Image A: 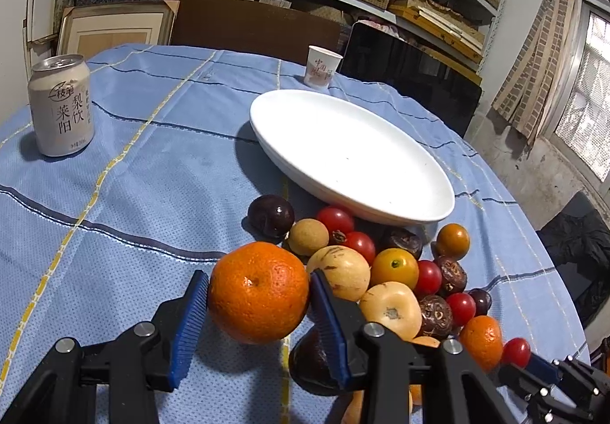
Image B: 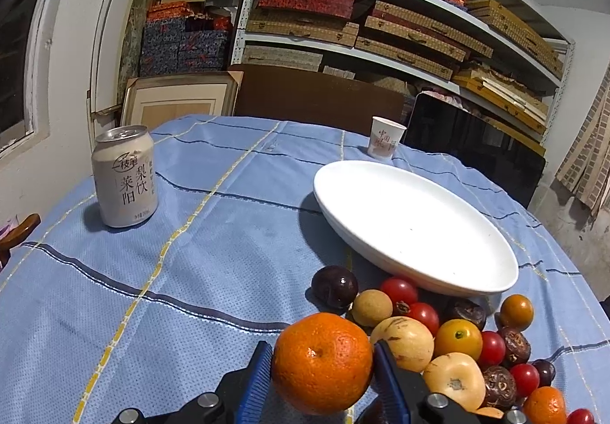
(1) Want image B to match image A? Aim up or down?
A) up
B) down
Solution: B) down
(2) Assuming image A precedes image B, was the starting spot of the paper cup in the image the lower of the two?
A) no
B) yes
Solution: A) no
